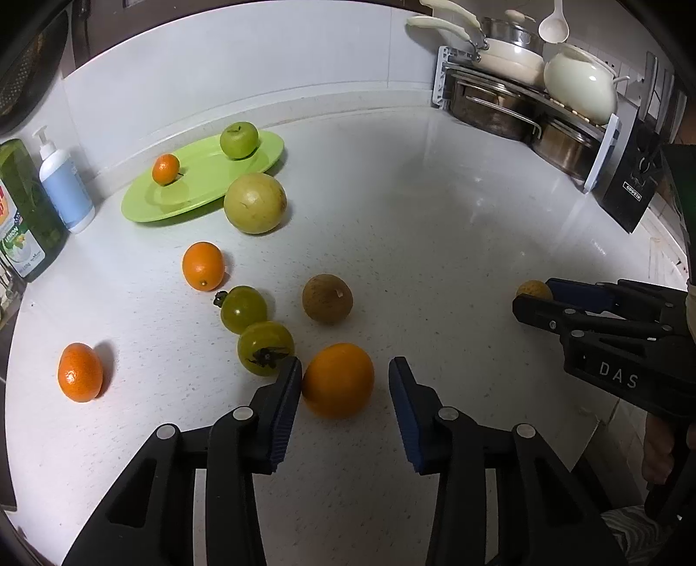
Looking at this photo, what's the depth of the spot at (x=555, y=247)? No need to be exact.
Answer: About 8 inches.
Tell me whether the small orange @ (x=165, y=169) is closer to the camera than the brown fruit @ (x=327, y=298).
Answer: No.
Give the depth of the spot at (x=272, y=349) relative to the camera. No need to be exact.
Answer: About 5 inches.
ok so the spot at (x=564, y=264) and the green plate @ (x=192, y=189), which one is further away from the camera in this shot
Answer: The green plate @ (x=192, y=189).
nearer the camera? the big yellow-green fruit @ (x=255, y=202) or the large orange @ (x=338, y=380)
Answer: The large orange.
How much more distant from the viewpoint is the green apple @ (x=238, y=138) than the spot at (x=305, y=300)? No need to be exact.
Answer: About 4 inches.
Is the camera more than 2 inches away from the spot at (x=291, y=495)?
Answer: Yes.
